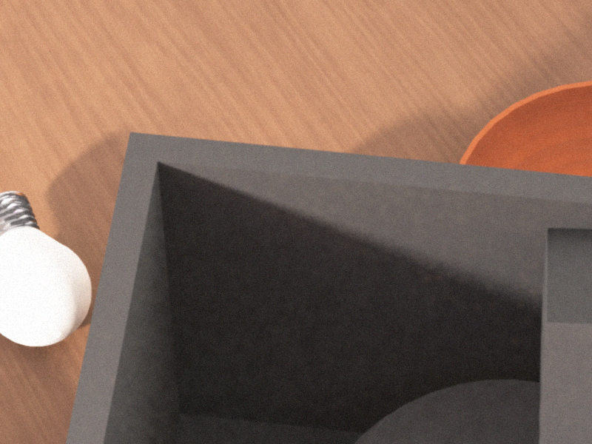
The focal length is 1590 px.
- the bulb at pixel (37,279) distance from viewpoint (mm): 793
- nearest to cam (the point at (488,14)|the point at (473,300)): point at (473,300)
- the point at (525,402) depth value (mm): 703
- distance from camera to the point at (164,219) (mm): 663
- measured distance the point at (99,249) to the bulb at pixel (37,279) (mm): 79
- lens-to-point at (99,249) distance (mm): 867
